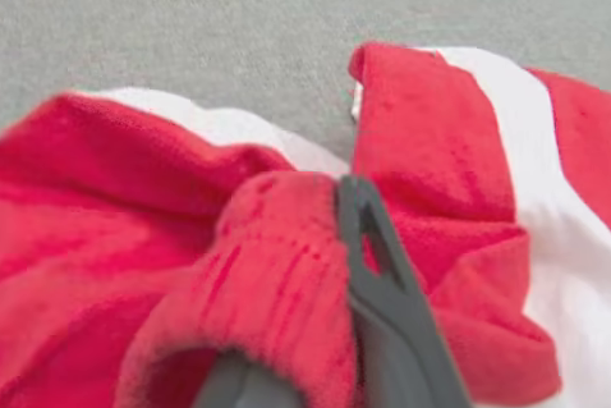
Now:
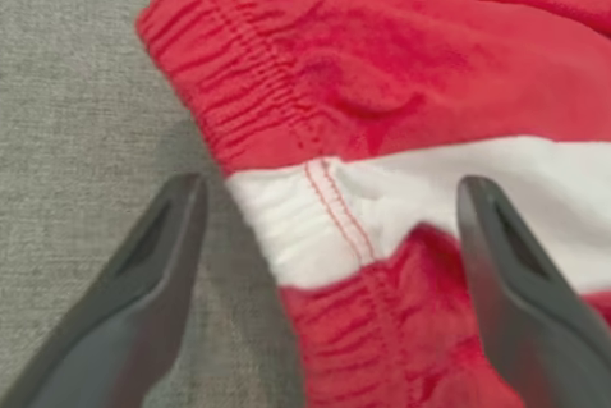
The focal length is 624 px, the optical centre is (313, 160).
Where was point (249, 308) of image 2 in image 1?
out of view
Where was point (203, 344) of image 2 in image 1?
out of view
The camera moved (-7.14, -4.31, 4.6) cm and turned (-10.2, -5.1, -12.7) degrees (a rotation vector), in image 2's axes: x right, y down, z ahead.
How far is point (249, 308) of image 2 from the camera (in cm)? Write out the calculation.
Same point in image 1: out of view, so can't triangulate
Estimated depth ≈ 14.3 cm
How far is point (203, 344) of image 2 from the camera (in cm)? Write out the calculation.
Same point in image 1: out of view, so can't triangulate
Estimated depth ≈ 13.7 cm
